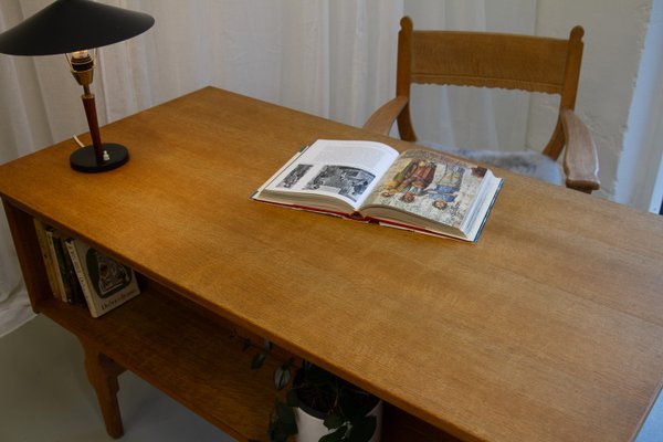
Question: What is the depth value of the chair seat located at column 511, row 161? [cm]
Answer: 267.9 cm

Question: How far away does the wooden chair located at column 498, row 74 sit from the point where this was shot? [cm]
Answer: 277.4 cm

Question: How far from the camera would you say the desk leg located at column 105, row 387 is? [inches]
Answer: 98.0 in

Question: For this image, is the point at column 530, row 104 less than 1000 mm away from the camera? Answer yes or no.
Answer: No

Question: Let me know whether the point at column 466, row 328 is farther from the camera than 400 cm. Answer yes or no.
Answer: No

